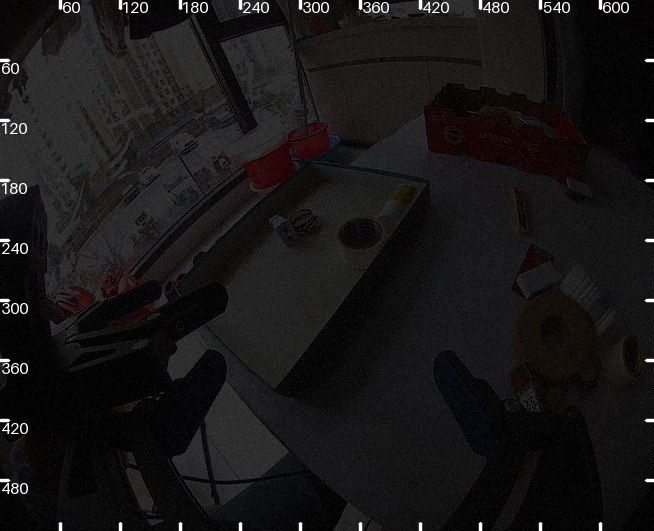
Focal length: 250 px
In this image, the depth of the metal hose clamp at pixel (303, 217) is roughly 329 millimetres.
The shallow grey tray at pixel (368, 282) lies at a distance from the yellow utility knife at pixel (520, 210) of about 224 millimetres.
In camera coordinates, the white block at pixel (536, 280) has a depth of 178 millimetres.
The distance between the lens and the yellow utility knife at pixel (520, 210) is 244 millimetres.
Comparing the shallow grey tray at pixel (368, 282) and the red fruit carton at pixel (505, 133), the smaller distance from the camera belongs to the shallow grey tray.
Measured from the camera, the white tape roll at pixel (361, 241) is 284 millimetres away.
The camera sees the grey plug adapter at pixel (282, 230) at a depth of 296 millimetres.
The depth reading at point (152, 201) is 1197 millimetres.
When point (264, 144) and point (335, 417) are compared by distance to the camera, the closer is point (335, 417).
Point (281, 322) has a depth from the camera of 252 millimetres.
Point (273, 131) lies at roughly 1144 millimetres from the camera.
